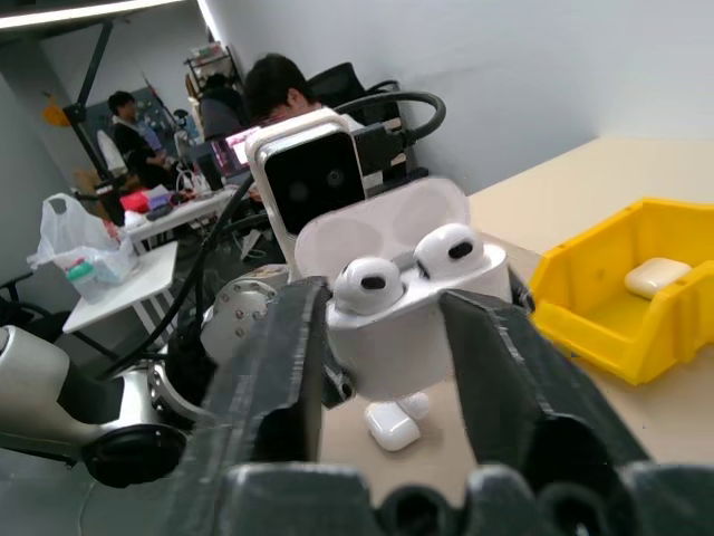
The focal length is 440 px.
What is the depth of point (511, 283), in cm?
14.1
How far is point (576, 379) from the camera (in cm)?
6.4
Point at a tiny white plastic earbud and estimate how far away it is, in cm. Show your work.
Location: (368, 287)
Edges: (361, 258), (372, 313)
Size in pixels = √((372 - 361)² + (313 - 258)²) = 56 px
Real size ≈ 1.5 cm
Depth = focal length × real size / size in pixels = 440 × 1.5 / 56 = 11.8 cm
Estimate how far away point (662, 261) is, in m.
0.40
